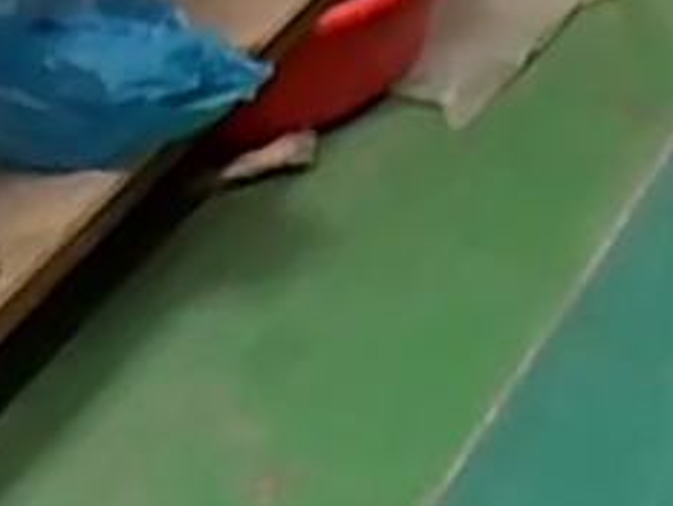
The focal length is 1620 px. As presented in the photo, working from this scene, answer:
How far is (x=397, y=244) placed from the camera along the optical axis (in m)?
1.46

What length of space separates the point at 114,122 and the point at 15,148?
87 mm

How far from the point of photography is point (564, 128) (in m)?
1.52

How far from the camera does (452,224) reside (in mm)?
1458

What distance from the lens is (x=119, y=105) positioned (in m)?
1.16

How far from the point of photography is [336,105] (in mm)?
1526

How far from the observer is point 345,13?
141.7 cm

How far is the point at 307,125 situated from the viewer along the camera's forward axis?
1.54m

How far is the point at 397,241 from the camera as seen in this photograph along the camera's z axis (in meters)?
1.46

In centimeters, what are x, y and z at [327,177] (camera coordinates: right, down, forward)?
(-0.8, -6.8, 149.9)

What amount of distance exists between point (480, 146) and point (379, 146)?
94 millimetres

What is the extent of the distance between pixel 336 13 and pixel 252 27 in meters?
0.07

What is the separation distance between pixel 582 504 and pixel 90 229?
886mm

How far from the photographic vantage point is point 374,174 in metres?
1.49

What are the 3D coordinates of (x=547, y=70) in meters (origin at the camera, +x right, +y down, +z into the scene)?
(0.199, -0.171, 1.572)

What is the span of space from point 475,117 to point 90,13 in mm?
482

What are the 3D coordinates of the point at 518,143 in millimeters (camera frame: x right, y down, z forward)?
(167, -100, 1520)
